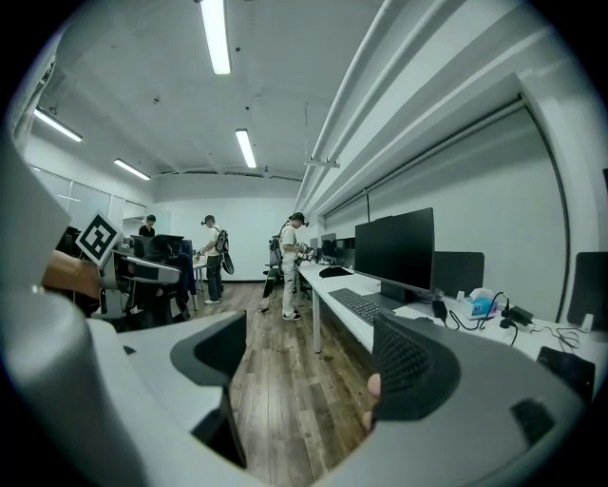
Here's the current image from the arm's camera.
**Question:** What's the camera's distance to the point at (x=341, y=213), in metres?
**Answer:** 2.639

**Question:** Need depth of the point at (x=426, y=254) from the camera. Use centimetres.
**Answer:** 45.4

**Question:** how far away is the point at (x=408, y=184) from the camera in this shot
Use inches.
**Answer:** 43.2

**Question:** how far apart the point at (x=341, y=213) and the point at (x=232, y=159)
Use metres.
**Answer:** 3.362

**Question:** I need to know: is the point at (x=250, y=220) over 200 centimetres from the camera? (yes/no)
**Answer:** yes

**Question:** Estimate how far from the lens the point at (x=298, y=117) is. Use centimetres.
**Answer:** 211.9

